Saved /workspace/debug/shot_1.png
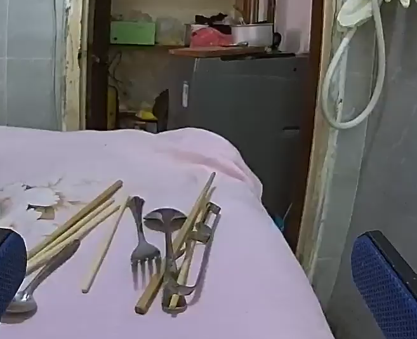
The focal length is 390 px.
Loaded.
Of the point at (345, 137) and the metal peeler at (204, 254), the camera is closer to the metal peeler at (204, 254).
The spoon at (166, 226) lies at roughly 35.9 centimeters from the camera.
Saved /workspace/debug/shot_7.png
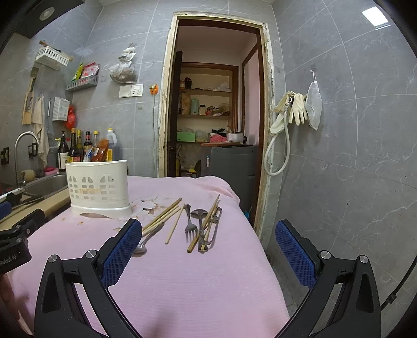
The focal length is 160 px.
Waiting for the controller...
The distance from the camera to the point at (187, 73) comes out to 207.5 centimeters.
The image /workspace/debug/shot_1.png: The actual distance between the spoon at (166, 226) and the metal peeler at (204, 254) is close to 5.1 centimeters.
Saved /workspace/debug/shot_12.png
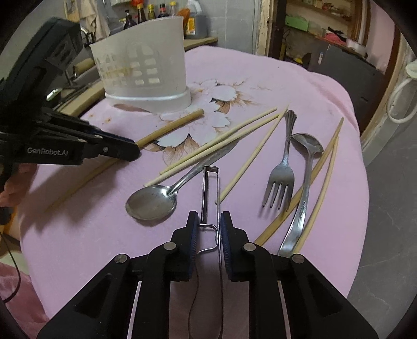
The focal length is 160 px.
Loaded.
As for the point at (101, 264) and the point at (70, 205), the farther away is the point at (70, 205).
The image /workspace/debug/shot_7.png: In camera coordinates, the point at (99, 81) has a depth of 81.1 centimeters.
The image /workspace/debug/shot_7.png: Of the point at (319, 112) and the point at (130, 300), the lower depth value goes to the point at (130, 300).
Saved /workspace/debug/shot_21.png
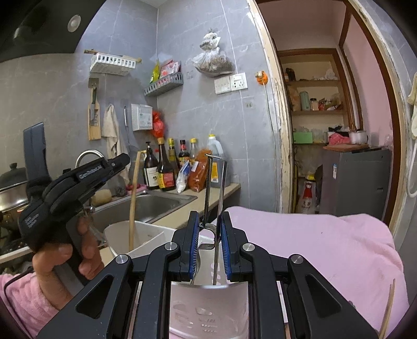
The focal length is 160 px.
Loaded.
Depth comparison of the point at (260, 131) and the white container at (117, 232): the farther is the point at (260, 131).
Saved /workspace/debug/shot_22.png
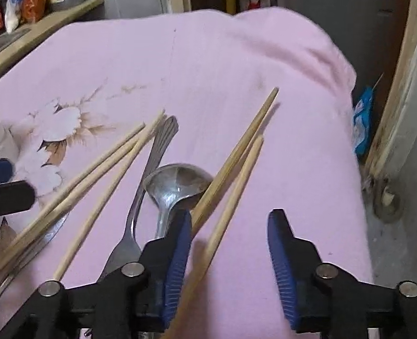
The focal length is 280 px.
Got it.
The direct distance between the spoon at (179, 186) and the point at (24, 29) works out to 73.7 centimeters.
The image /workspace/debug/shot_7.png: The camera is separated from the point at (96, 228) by 26.8 centimeters.
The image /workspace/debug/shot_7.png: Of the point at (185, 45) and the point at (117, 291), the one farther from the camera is the point at (185, 45).
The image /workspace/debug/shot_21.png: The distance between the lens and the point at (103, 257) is 27.1 centimeters.
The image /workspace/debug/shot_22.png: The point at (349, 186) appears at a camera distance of 16.4 centimeters.
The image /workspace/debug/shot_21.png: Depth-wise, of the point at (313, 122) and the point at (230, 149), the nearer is the point at (230, 149).
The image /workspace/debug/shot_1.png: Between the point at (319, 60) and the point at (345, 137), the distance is 23.7 centimeters.
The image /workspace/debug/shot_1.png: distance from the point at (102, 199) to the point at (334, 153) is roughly 83.8 centimeters
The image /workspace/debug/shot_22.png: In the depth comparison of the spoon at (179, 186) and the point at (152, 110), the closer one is the spoon at (179, 186).
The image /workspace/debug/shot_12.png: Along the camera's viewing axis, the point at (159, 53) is 14.1 centimeters out.
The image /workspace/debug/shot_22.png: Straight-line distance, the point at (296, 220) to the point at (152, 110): 15.8 centimeters.
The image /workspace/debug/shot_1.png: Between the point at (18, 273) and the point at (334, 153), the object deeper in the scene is the point at (334, 153).
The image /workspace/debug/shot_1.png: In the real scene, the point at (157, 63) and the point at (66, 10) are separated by 138.0 centimeters, point to point.
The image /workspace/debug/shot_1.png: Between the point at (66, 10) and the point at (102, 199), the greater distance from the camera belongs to the point at (66, 10).
